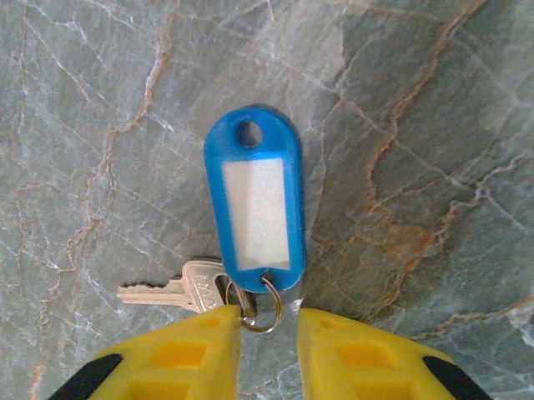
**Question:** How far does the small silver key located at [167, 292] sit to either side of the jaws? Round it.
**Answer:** 3 cm left

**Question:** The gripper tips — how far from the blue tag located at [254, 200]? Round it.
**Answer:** 4 cm

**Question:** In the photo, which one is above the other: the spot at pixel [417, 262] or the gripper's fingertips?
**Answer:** The spot at pixel [417, 262]

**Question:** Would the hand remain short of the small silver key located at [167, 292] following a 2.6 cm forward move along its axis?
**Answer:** No

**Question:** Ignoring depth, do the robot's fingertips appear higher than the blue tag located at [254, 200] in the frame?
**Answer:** No

